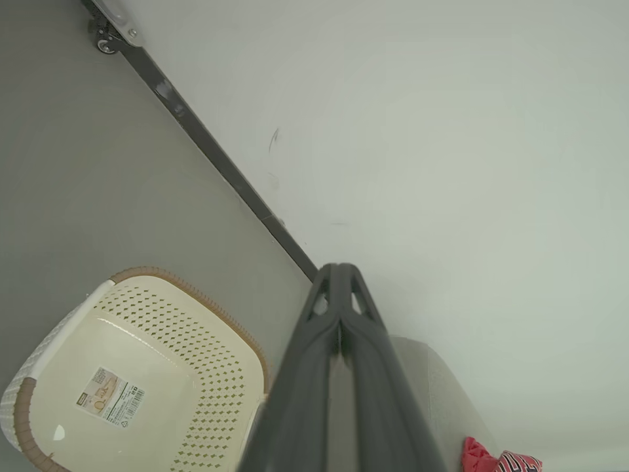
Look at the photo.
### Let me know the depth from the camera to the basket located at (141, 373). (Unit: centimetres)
roughly 53.1cm

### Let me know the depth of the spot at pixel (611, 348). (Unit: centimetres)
roughly 79.0cm

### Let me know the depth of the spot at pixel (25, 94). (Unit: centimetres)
roughly 51.8cm

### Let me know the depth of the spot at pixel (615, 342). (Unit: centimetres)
roughly 78.1cm

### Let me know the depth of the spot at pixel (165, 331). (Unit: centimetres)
roughly 51.8cm

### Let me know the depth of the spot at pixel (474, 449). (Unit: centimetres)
roughly 57.9cm

